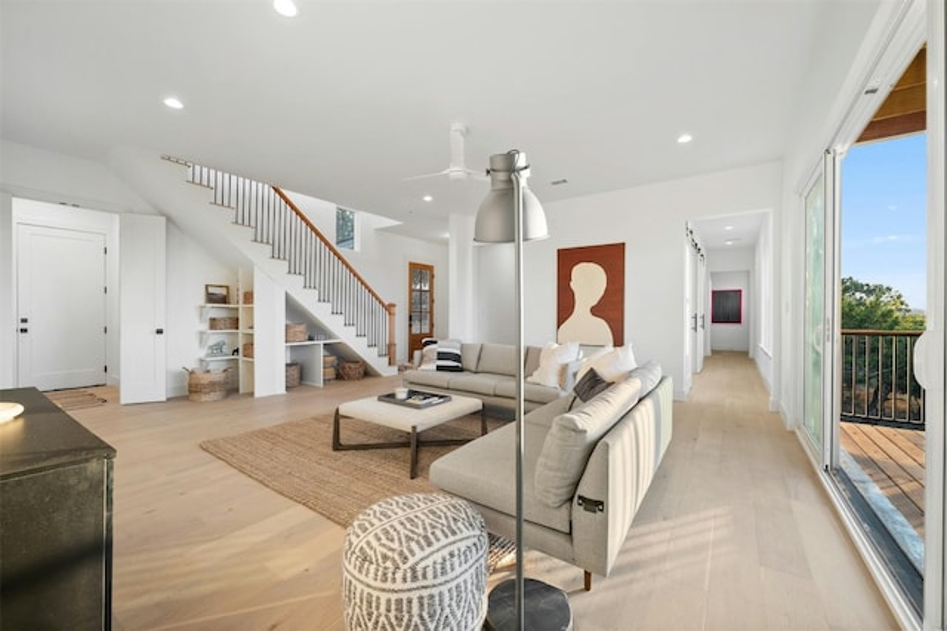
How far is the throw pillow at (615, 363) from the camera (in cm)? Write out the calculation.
Edges: (590, 368), (633, 349)
Physical size ≈ 35.8 cm
Size in the image = √((633 - 590)² + (368 - 349)²) = 47 px
Focal length ≈ 400 px
Distance from the camera = focal length · physical size / size in the image = 400 · 35.8 / 47 = 304.7 cm
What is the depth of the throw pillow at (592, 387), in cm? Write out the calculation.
Edges: (577, 399), (601, 376)
Physical size ≈ 23.5 cm
Size in the image = √((601 - 577)² + (399 - 376)²) = 33 px
Distance from the camera = focal length · physical size / size in the image = 400 · 23.5 / 33 = 284.8 cm
